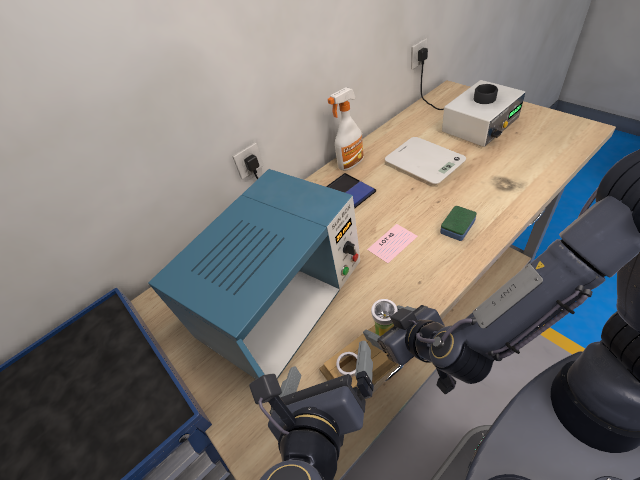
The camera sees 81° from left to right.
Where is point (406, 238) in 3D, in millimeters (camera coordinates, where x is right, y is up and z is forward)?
(243, 4, 1051)

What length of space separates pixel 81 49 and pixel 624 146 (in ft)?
9.904

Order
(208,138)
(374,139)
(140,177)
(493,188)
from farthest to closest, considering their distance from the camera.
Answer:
(374,139) > (493,188) > (208,138) > (140,177)

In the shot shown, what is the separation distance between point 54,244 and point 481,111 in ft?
4.156

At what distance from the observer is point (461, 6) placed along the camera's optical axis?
4.744ft

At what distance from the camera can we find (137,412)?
0.776 meters

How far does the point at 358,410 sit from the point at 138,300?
0.826 metres

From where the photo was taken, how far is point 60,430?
77.6cm

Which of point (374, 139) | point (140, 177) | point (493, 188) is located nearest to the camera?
point (140, 177)

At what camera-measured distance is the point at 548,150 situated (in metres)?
1.204

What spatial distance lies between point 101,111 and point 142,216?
27.7 cm

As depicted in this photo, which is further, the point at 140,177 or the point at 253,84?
the point at 253,84

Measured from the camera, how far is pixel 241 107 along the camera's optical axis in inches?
39.84

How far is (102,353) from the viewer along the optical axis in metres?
0.884

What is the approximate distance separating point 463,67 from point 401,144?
635 mm

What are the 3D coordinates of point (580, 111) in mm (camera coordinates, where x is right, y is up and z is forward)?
(1861, 918, 2675)

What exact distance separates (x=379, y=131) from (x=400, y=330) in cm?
95.4

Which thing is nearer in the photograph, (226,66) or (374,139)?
(226,66)

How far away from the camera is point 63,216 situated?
84.1 cm

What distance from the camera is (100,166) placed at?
843mm

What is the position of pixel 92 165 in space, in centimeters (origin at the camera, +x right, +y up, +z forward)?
(-50.5, 16.5, 83.1)

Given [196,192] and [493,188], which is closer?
[196,192]

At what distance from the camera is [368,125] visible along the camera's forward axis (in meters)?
1.414
